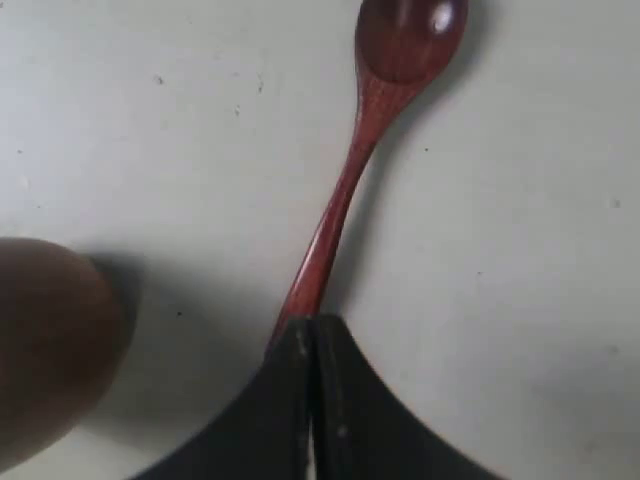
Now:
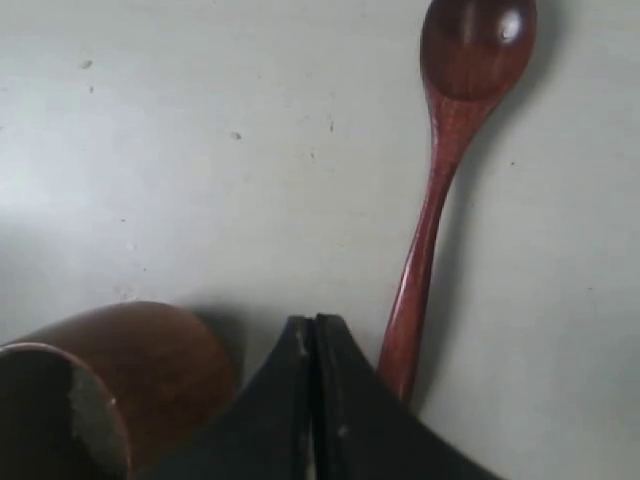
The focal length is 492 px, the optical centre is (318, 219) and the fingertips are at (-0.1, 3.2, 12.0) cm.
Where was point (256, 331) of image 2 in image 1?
[154, 284]
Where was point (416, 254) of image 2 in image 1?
[327, 224]
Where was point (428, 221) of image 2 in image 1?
[342, 193]
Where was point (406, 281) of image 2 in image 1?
[314, 249]
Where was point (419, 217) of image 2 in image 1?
[334, 188]
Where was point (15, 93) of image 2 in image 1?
out of view
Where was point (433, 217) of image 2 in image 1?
[347, 190]
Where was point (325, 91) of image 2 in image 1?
[258, 49]
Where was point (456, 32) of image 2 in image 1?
[393, 13]
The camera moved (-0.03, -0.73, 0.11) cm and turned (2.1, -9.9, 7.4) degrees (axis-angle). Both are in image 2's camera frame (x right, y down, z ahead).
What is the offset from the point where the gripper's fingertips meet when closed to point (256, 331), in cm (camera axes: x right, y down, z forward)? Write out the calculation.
Match in image 1: (154, 284)
Lens distortion: small
With the camera's turn undone = (154, 284) rotated by (-2.1, 9.9, -7.4) degrees = (254, 314)
Disparity in y = 314 - 331 = -17 px
Pixels from centre = 314 - 219 = 95 px
Depth = (focal length * move down - pixels from centre * move ahead) / disparity = (492 * (-0.73) - 95 * 0.11) / (-17) = (-359.16 - 10.45) / (-17) = -369.61 / (-17) = 21.7 cm
Right of the camera = (x - centre x) * depth / focal length = (256 - 318) * 21.7 / 492 = -2.7 cm
Down from the camera = (y - centre y) * depth / focal length = (331 - 219) * 21.7 / 492 = 4.9 cm
Offset = (right, down, depth) - fingertips = (-2.7, 4.9, 21.7) - (-0.1, 3.2, 12.0) = (-2.6, 1.7, 9.7) cm
Between the fingers? no
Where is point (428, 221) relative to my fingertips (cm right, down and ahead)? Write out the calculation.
Match in image 1: (342, 193)
Lens distortion: small
With the camera's turn undone = (342, 193) rotated by (-2.1, 9.9, -7.4) degrees = (426, 202)
Disparity in y = 202 - 221 = -19 px
Pixels from centre = 202 - 219 = -17 px
Depth = (focal length * move down - pixels from centre * move ahead) / disparity = (492 * (-0.73) - (-17) * 0.11) / (-19) = (-359.16 - (-1.87)) / (-19) = -357.29 / (-19) = 18.8 cm
Right of the camera = (x - centre x) * depth / focal length = (428 - 318) * 18.8 / 492 = 4.2 cm
Down from the camera = (y - centre y) * depth / focal length = (221 - 219) * 18.8 / 492 = 0.1 cm
Offset = (right, down, depth) - fingertips = (4.2, 0.1, 18.8) - (-0.1, 3.2, 12.0) = (4.3, -3.1, 6.8) cm
Between the fingers? no
